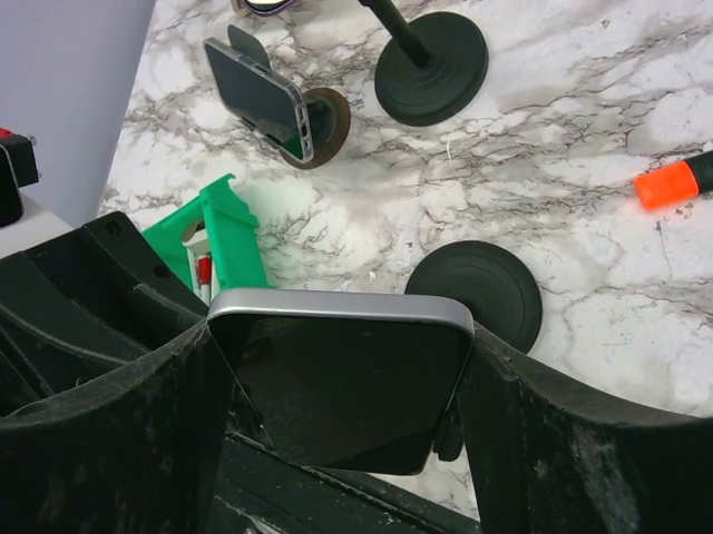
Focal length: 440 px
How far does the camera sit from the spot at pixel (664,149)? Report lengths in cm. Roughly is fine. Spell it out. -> thirty-two centimetres
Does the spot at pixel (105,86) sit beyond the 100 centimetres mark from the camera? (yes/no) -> no
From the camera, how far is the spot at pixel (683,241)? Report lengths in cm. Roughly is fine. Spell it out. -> thirty-one centimetres
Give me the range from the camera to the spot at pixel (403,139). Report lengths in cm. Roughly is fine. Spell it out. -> forty-three centimetres
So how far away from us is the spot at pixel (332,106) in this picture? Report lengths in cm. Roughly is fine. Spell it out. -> forty-seven centimetres
